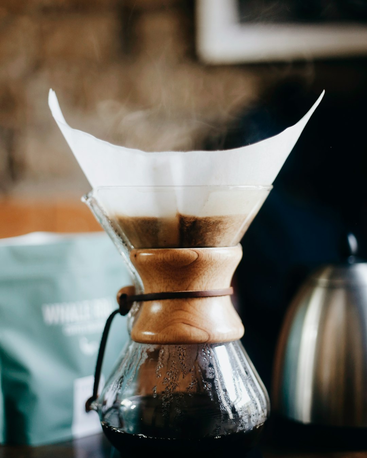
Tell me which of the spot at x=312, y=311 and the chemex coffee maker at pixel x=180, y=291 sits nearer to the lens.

The chemex coffee maker at pixel x=180, y=291

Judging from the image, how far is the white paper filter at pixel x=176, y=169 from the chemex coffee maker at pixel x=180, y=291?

Approx. 94mm

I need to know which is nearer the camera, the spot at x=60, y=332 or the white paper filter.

The white paper filter

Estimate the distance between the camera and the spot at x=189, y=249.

Approx. 551mm

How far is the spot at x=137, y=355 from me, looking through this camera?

Approx. 572mm

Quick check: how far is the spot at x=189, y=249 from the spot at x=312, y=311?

Approx. 162mm

